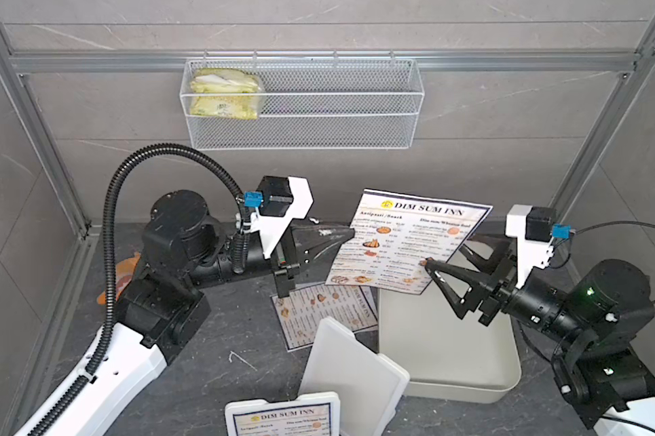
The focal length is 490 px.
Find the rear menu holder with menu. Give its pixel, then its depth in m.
(370, 385), 0.752 m
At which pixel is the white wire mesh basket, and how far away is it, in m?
(373, 108), 0.906 m
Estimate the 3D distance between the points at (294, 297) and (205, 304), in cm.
57.6
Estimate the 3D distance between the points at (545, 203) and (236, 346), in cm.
84.6
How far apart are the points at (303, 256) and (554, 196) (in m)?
0.939
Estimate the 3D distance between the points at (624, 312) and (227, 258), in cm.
40.4
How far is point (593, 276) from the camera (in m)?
0.511
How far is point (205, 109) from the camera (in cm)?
88.4
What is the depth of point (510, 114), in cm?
104.2
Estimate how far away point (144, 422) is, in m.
0.916
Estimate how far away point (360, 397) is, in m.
0.834
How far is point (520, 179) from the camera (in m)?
1.177
